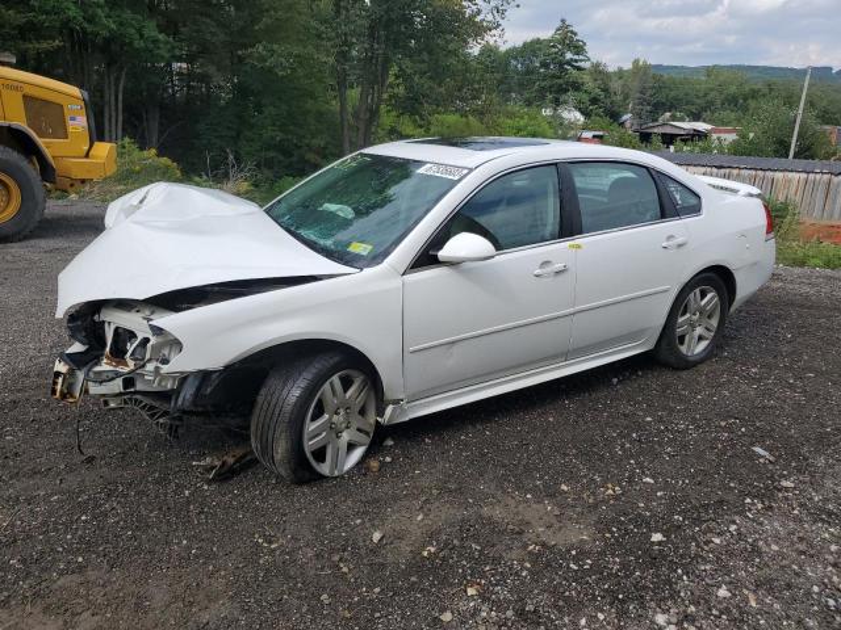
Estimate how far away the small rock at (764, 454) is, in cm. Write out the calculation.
Edge pixels: (751, 448), (775, 461)
Physical span ≈ 15.0 cm
Span in pixels = sqrt((775 - 751)^2 + (461 - 448)^2) = 27 px
Focal length ≈ 690 px
Depth = focal length * physical span / span in pixels = 690 * 15.0 / 27 = 383.3 cm
